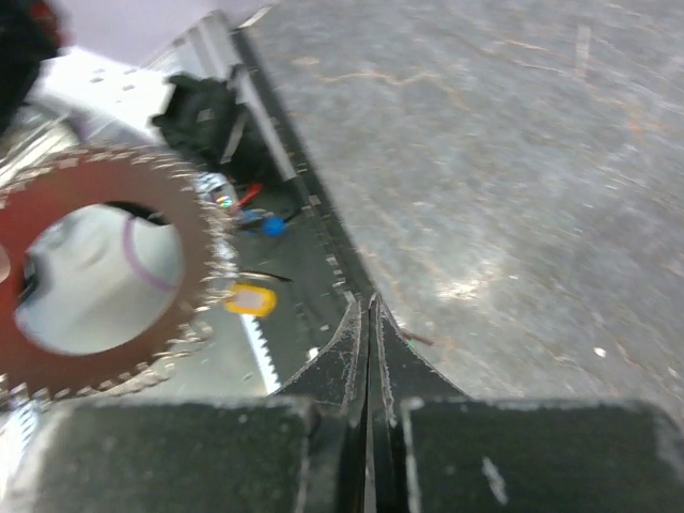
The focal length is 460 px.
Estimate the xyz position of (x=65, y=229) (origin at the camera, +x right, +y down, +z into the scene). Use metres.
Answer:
(-0.421, -0.042, 0.733)

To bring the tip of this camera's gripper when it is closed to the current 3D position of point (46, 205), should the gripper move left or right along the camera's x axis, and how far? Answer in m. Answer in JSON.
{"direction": "left", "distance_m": 0.143}

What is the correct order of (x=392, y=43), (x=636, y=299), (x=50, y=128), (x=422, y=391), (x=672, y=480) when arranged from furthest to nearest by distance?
(x=50, y=128), (x=392, y=43), (x=636, y=299), (x=422, y=391), (x=672, y=480)

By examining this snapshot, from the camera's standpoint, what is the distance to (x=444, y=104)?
0.515m

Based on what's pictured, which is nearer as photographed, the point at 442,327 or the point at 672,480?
the point at 672,480

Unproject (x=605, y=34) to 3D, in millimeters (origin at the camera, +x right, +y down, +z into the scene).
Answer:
(274, -231, 457)

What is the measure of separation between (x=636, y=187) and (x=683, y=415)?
0.653 feet

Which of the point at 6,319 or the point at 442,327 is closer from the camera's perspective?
the point at 6,319

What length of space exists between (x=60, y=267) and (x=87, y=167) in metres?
0.571

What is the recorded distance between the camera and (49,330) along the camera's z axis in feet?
2.231

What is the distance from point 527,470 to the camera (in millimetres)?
30

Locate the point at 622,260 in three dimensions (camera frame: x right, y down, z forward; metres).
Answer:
(0.250, 0.003, 0.391)

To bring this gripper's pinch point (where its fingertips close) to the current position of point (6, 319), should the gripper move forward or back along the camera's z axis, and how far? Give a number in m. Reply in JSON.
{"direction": "forward", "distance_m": 0.069}

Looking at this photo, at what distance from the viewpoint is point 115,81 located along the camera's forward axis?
47.7 centimetres

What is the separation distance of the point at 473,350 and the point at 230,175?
1.117ft

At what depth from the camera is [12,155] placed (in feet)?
2.816

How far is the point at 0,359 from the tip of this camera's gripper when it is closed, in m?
0.180

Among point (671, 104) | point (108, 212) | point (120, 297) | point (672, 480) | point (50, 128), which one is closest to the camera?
point (672, 480)

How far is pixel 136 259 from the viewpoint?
648 millimetres

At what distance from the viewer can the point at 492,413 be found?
1.27 inches

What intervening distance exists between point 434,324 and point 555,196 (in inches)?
6.75

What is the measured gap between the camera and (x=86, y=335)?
64.8cm

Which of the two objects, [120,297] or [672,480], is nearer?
[672,480]

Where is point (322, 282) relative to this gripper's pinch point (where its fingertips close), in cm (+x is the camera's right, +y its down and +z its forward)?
(-3.0, 1.1, 36.5)

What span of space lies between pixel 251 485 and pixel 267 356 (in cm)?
49.9

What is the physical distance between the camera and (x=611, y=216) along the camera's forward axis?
405mm

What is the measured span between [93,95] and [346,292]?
1.058 ft
